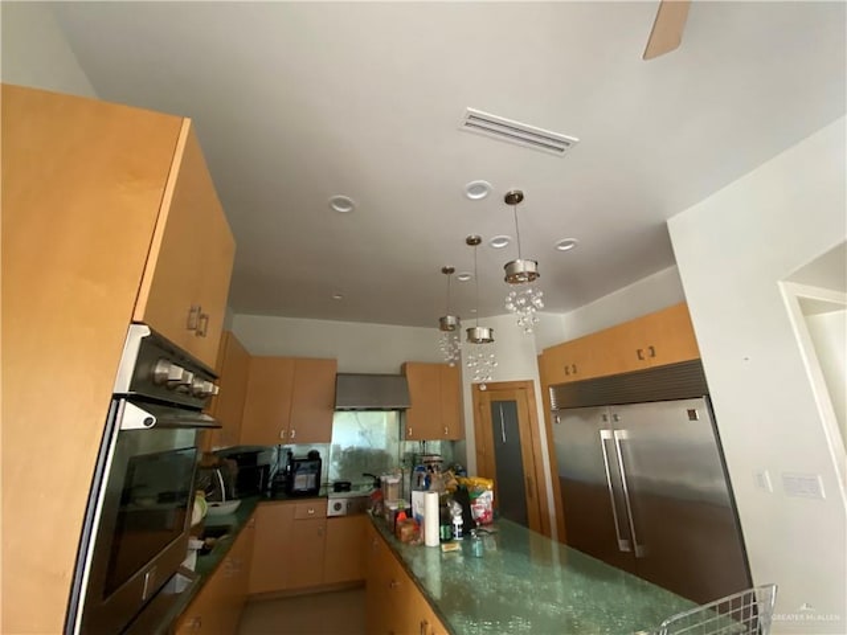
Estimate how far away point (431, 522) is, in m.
1.84
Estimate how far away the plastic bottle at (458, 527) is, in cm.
190.5
